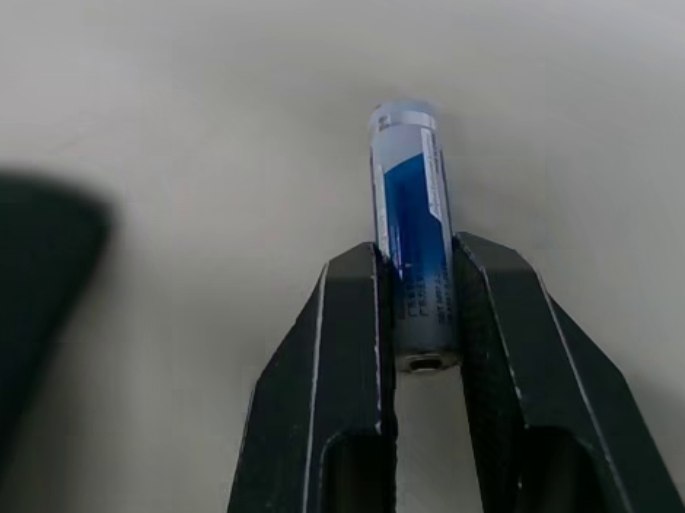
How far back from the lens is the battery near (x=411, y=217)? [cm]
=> I'd estimate 9.4 cm.
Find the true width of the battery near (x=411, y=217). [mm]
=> It measures about 12 mm.
